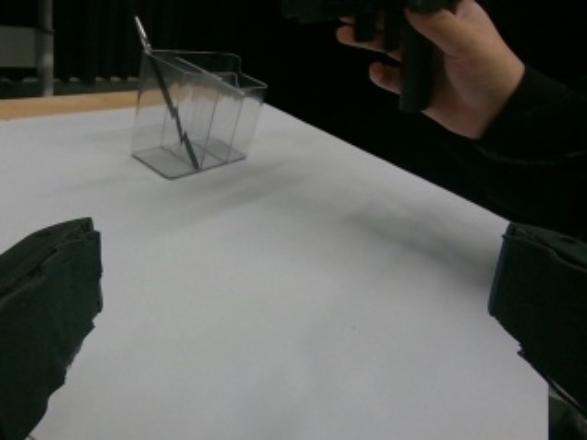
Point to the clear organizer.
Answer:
[197,111]

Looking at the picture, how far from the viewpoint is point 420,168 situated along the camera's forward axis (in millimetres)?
671

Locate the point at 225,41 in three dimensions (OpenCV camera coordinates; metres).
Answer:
(-0.168, -0.437, 0.967)

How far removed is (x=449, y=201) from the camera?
0.566 metres

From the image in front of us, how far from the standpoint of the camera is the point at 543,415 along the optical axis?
0.275 metres

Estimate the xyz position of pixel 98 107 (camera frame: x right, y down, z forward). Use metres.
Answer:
(-0.249, -0.144, 0.489)

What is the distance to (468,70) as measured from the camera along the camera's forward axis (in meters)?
0.301

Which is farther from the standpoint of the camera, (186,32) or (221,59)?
(186,32)

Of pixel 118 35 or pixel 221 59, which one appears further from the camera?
pixel 118 35

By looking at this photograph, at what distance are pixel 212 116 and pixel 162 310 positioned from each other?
205 mm

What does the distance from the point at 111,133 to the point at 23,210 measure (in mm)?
170

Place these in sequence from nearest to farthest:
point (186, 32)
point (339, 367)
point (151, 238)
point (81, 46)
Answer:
point (339, 367) → point (151, 238) → point (186, 32) → point (81, 46)

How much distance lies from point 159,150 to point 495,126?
28.7 centimetres

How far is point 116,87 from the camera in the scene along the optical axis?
2337 millimetres

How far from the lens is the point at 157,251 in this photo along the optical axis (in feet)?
0.921

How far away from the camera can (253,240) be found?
332mm

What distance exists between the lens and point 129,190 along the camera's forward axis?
33.5cm

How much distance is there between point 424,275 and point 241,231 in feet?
0.563
